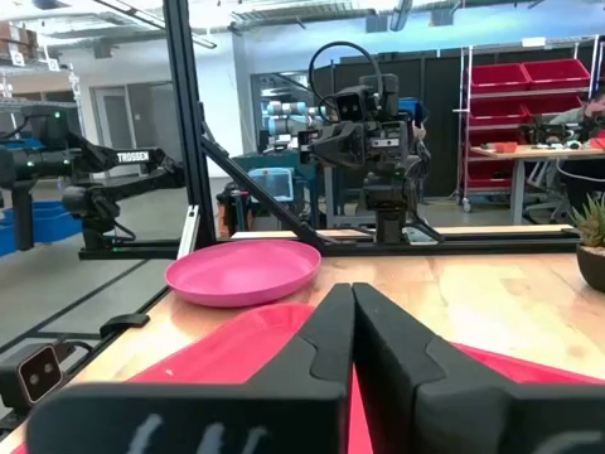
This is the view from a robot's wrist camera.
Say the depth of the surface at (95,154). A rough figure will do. 0.82m
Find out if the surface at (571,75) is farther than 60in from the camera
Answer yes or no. Yes
